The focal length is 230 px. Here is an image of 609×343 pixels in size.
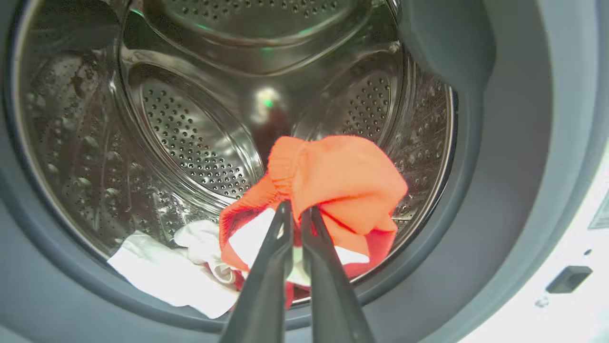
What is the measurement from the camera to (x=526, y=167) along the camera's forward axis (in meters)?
0.095

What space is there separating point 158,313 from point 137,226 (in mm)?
100

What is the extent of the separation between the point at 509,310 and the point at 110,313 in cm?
29.4

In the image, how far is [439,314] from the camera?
0.447 feet

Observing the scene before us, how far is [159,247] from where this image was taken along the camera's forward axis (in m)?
0.222

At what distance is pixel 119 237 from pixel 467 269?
296 mm

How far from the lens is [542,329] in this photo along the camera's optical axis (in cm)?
15.0

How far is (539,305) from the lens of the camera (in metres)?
0.144

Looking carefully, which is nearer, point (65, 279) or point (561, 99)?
point (561, 99)

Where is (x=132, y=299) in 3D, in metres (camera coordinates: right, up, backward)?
(-0.150, -0.100, -0.194)

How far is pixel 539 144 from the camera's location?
0.086 meters

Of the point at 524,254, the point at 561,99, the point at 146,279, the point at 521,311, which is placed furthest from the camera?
the point at 146,279

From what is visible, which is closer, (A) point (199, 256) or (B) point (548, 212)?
(B) point (548, 212)

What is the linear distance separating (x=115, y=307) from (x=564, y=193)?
0.296 m

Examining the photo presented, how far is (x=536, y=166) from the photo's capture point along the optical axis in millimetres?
90

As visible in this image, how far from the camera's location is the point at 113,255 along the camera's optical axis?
0.201m

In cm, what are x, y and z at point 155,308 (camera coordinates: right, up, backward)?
(-13.1, -10.9, -19.9)
